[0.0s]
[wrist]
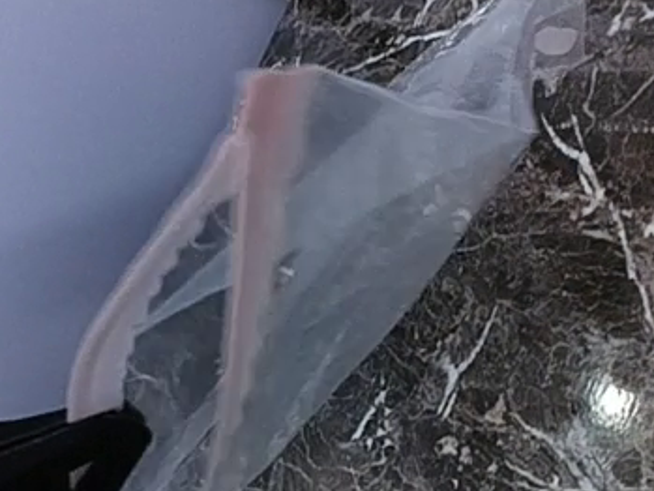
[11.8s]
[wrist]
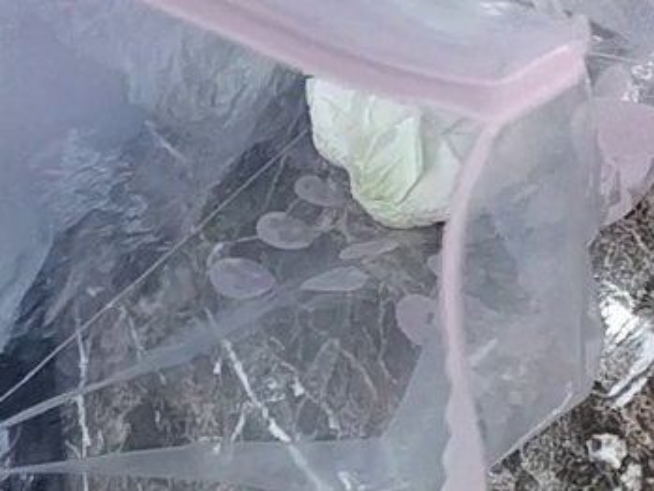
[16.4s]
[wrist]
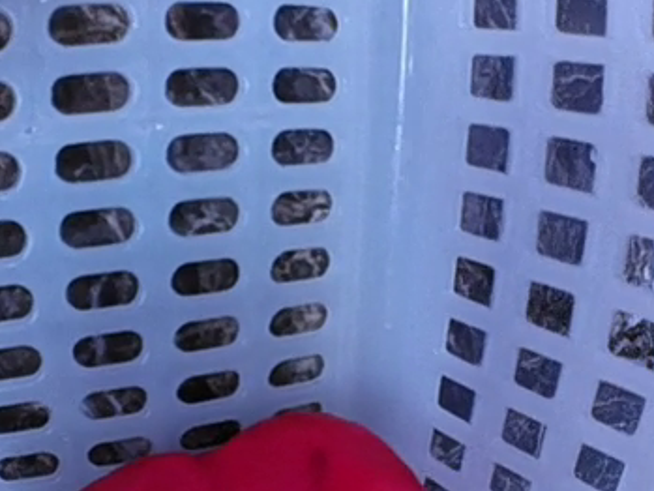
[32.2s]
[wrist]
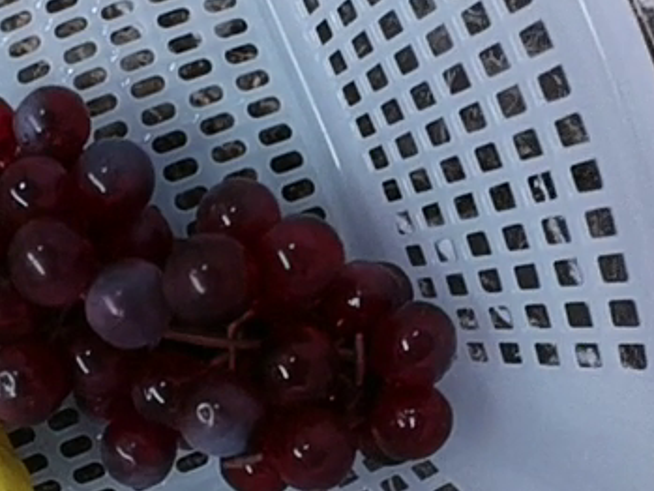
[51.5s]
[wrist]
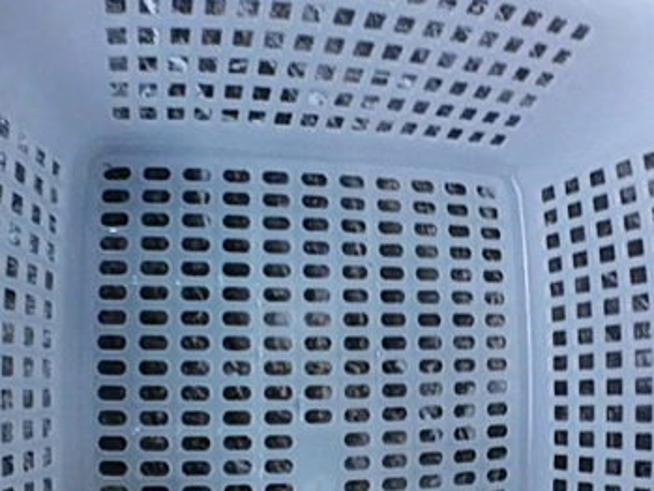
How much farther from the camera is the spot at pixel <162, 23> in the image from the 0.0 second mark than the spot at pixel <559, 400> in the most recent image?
49.0 centimeters
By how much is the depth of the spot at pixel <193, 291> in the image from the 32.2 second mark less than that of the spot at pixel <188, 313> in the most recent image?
10.9 centimeters
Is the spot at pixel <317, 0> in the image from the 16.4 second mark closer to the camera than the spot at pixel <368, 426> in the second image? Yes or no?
Yes
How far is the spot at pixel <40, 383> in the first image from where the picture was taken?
Approx. 72.8 centimeters
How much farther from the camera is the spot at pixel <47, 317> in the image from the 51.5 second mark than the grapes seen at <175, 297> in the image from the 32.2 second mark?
7.6 centimeters
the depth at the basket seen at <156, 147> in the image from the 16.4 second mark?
Approx. 8.7 centimeters
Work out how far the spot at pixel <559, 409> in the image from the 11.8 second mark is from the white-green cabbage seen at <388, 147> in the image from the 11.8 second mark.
Approx. 13.0 centimeters
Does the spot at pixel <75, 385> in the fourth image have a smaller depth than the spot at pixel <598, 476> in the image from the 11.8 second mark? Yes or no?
Yes
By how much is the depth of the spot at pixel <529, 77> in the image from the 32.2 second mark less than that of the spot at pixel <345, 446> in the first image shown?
26.9 centimeters
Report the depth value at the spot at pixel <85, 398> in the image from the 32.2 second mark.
Approx. 14.9 centimeters
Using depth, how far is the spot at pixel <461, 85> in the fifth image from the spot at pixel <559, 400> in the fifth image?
Approx. 13.3 centimeters
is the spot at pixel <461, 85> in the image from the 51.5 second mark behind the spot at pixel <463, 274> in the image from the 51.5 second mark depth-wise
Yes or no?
No
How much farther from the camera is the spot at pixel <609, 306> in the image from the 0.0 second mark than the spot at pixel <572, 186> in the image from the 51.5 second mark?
4.2 centimeters
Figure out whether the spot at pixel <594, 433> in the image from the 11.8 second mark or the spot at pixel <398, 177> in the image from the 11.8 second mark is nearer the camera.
The spot at pixel <594, 433> in the image from the 11.8 second mark
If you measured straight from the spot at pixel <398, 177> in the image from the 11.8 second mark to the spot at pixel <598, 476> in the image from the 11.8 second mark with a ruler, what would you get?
Approx. 14.8 centimeters
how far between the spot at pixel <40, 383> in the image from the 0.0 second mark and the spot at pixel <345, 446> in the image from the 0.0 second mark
Approx. 49.1 centimeters
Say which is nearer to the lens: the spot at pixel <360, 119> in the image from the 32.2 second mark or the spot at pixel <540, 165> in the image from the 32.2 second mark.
The spot at pixel <540, 165> in the image from the 32.2 second mark
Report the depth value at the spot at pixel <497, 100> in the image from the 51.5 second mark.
Approx. 23.7 centimeters
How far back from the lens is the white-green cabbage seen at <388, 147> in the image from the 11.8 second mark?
Approx. 27.4 centimeters
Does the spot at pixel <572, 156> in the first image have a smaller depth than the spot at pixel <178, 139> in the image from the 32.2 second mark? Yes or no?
No
